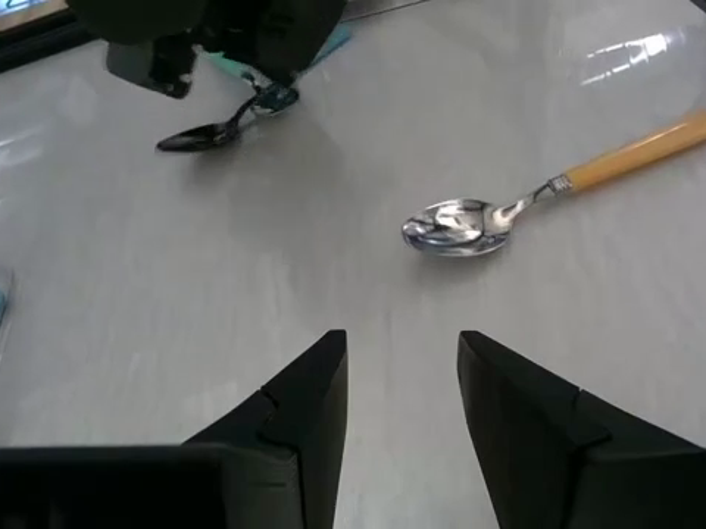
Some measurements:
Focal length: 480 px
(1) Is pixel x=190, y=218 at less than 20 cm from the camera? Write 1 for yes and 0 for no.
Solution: 0
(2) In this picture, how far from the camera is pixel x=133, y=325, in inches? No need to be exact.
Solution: 12 in
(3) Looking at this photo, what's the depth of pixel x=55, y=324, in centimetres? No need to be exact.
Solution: 31 cm
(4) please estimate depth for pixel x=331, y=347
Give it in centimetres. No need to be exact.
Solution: 9 cm
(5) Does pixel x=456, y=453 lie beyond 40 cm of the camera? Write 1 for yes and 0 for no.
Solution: 0
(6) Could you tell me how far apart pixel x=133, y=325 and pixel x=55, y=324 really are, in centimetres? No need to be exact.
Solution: 6 cm
